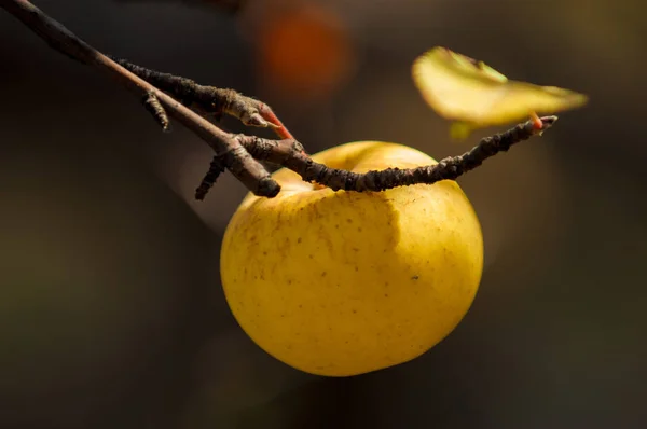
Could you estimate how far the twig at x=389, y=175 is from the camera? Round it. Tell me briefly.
0.19 metres.
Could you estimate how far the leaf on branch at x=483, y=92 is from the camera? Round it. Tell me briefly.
Roughly 0.21 metres from the viewpoint.
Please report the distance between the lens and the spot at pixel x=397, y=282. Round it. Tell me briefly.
Roughly 0.21 metres.
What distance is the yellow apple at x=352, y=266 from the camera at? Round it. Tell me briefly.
The yellow apple at x=352, y=266 sits about 0.21 metres away.
